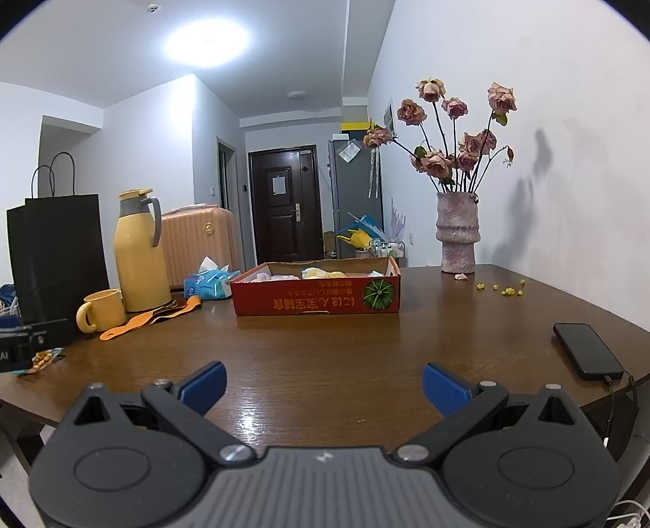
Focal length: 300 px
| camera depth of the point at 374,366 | 369 mm. |
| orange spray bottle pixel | Not in the image. |
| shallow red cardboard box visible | Yes. |
